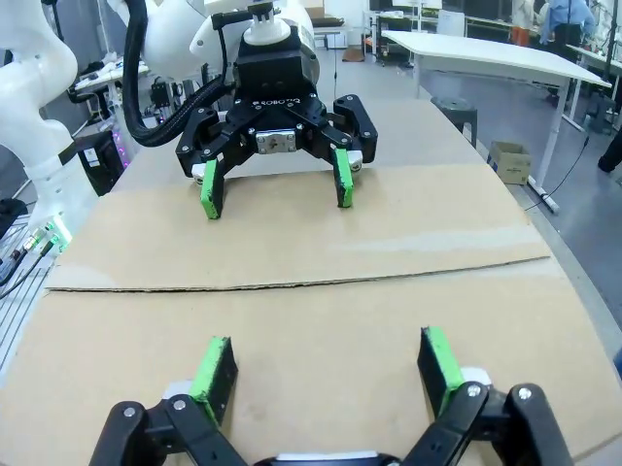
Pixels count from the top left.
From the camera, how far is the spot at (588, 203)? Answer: Roughly 169.8 centimeters
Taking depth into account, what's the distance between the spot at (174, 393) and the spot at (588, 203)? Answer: Roughly 240.1 centimeters
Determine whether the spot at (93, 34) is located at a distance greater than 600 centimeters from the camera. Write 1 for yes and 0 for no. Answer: 0
